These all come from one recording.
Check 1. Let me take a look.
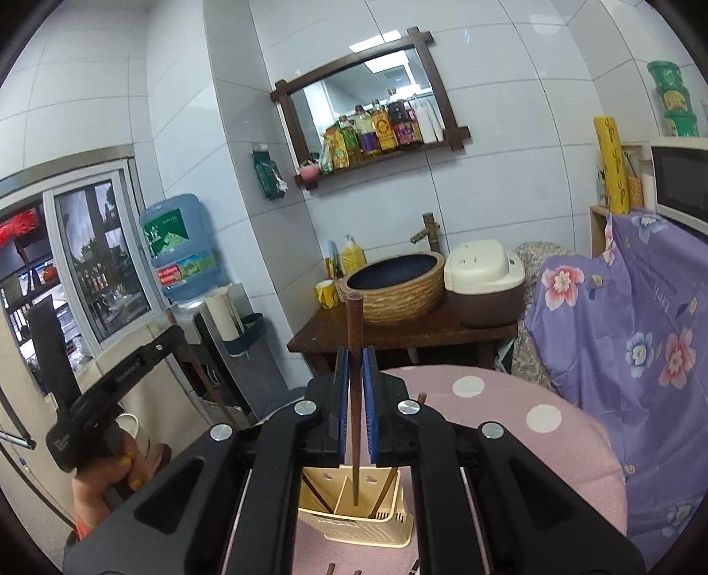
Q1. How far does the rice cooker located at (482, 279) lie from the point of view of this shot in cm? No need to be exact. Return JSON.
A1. {"result_cm": 63}

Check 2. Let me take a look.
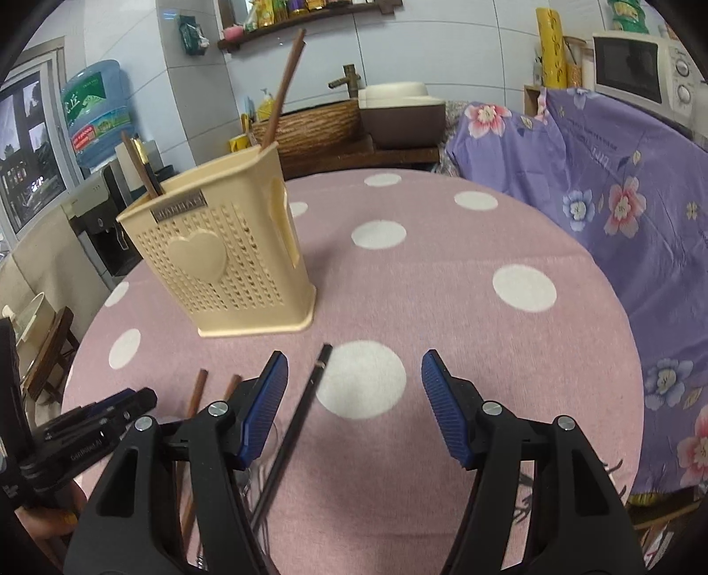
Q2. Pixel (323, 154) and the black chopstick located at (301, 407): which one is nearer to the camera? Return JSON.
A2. {"result": "black chopstick located at (301, 407)"}

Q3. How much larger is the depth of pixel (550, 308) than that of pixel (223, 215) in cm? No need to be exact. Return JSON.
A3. {"result_cm": 5}

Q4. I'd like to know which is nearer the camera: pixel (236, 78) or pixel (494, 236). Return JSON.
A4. {"result": "pixel (494, 236)"}

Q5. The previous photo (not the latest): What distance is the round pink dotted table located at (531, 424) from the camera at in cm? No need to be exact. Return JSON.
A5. {"result_cm": 36}

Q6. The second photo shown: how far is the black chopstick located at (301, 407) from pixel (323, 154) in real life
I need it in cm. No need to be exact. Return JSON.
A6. {"result_cm": 72}

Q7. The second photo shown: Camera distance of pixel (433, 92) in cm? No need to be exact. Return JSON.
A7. {"result_cm": 87}

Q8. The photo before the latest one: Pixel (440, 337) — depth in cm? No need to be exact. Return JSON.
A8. {"result_cm": 75}

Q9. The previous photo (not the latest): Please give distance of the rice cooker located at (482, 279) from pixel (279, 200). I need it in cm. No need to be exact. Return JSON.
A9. {"result_cm": 83}

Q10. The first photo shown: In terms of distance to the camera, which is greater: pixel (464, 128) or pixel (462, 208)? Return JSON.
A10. {"result": "pixel (462, 208)"}

